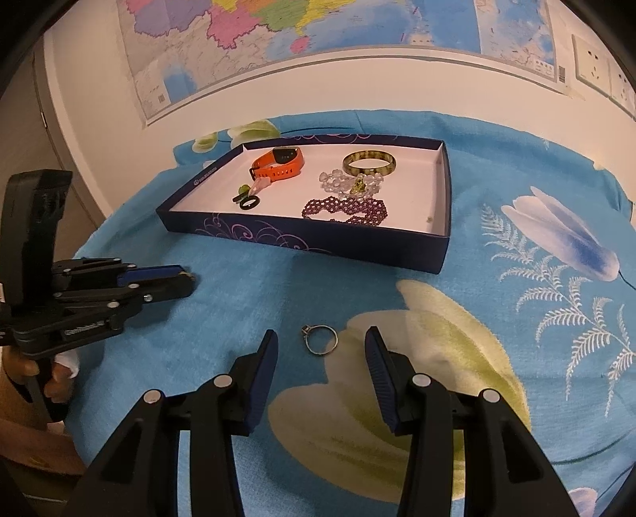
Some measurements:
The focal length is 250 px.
farther one between pixel (x=140, y=205) and pixel (x=143, y=336): pixel (x=140, y=205)
camera depth of pixel (x=505, y=205): 7.0 inches
farther-by pixel (x=200, y=294) vs pixel (x=276, y=481): 3.6 inches
pixel (x=529, y=271) camera range: 5.1 inches
pixel (x=154, y=449) distance from lens: 1.7 inches
pixel (x=140, y=205) → pixel (x=154, y=449) length: 18.0 inches
